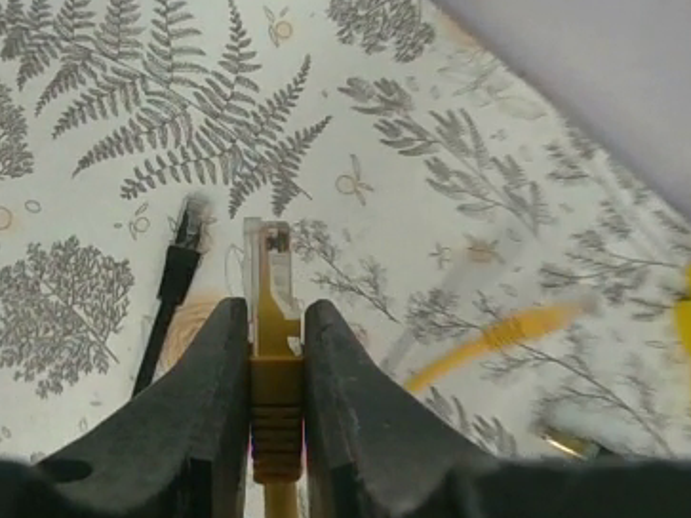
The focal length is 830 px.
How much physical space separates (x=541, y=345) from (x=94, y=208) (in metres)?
0.196

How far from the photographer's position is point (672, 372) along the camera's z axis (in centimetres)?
36.6

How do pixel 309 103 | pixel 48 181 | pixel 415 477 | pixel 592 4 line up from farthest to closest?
pixel 309 103 → pixel 48 181 → pixel 592 4 → pixel 415 477

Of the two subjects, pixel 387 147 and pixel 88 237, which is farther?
pixel 387 147

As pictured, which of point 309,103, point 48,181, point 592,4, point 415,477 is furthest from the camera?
point 309,103

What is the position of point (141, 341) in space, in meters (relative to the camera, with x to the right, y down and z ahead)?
(-0.083, 0.033, 0.329)

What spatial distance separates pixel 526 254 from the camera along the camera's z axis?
0.361m

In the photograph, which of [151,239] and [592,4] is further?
[151,239]

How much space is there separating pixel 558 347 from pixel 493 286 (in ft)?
0.123

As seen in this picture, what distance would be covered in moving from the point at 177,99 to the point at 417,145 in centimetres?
10.5

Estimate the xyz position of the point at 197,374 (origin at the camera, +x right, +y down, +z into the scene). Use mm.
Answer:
(-19, 15, 104)

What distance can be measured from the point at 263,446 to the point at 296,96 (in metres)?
0.246

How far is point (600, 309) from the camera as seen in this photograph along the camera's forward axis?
364 mm

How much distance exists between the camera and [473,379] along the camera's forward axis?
0.351 meters

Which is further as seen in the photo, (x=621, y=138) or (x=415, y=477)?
(x=621, y=138)

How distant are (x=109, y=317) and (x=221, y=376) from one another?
23.9cm

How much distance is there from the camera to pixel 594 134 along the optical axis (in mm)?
377

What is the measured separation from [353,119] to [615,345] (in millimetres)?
148

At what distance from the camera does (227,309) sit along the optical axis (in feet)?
0.442

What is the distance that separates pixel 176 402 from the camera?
0.094m

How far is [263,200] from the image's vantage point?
345mm

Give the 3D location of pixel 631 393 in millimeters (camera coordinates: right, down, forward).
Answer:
(120, 56, 361)

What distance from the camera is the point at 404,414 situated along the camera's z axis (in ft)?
0.303
